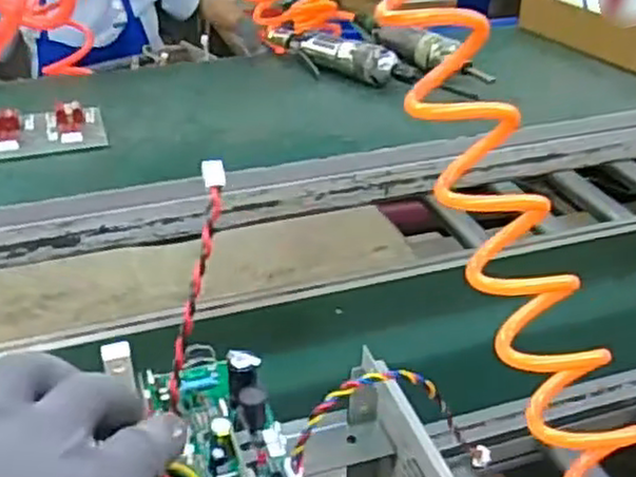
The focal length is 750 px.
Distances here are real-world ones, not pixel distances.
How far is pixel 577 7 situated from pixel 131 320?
2.481 ft

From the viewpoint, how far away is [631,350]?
1.089 m

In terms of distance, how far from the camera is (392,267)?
3.981 feet

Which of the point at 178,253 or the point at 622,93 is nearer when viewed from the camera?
the point at 622,93

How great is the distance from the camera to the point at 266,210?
2.306 ft

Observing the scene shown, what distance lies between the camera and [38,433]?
24.4 centimetres

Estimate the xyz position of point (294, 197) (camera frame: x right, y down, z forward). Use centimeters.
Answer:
(-2.2, -3.8, 70.3)

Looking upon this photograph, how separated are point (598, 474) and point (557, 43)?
1.760 ft

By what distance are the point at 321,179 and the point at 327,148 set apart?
0.034 m

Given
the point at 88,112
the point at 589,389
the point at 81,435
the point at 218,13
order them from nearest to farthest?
the point at 81,435 < the point at 88,112 < the point at 589,389 < the point at 218,13

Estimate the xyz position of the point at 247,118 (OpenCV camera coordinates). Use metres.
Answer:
(-0.073, -0.123, 0.773)

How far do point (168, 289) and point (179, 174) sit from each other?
0.520 meters

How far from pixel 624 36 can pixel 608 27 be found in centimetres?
2.3

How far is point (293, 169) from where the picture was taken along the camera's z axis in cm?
69.3

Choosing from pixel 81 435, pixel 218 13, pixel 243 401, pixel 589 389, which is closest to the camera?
pixel 81 435

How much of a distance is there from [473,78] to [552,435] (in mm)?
482

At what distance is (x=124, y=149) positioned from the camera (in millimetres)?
703

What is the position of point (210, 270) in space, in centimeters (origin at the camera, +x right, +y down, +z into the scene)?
(-17.2, 5.2, 120.0)

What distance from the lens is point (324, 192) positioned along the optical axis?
0.713 meters

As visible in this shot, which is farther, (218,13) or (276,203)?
(218,13)

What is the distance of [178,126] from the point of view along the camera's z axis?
0.750m

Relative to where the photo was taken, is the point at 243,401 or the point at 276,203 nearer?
the point at 243,401

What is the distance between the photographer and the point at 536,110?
1.012 meters
